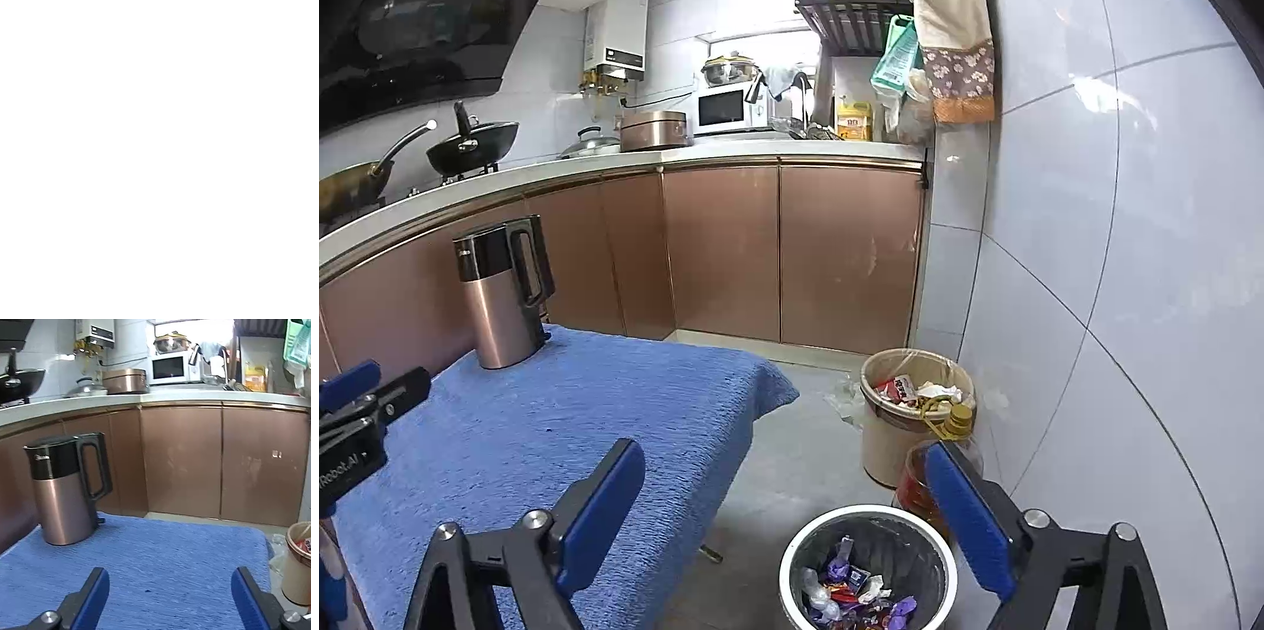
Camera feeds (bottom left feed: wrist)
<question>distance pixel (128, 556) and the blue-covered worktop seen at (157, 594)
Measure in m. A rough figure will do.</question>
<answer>about 0.13 meters</answer>
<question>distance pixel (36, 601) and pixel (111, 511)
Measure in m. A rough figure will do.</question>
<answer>about 0.75 meters</answer>
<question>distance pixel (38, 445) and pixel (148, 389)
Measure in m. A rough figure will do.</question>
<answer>about 1.47 meters</answer>
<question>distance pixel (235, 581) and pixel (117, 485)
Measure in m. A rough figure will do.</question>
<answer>about 1.05 meters</answer>
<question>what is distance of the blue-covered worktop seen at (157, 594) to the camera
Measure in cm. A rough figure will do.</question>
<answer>about 34 centimeters</answer>
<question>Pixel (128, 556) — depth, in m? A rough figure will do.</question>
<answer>about 0.45 meters</answer>
